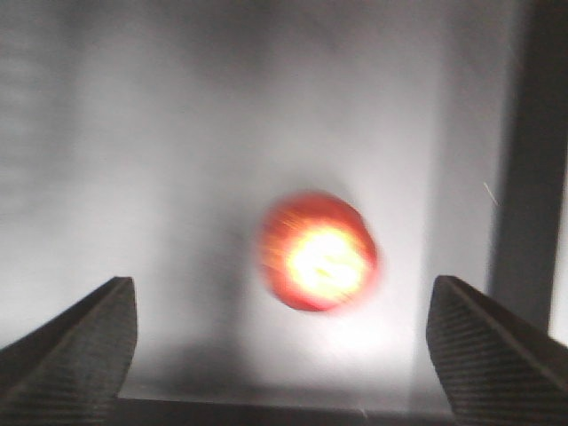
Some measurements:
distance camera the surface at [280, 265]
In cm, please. 24.0
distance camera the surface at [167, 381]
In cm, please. 31.6
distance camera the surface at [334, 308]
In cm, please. 23.9
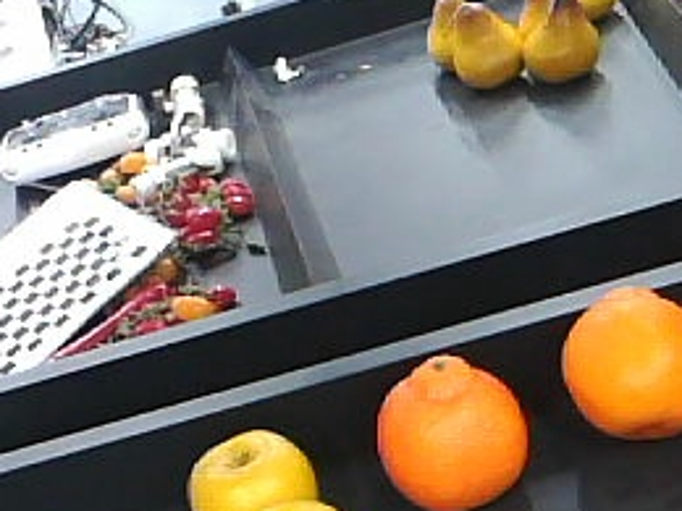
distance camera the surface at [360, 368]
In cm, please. 85.4
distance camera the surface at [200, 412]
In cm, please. 86.0
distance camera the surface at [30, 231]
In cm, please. 123.5
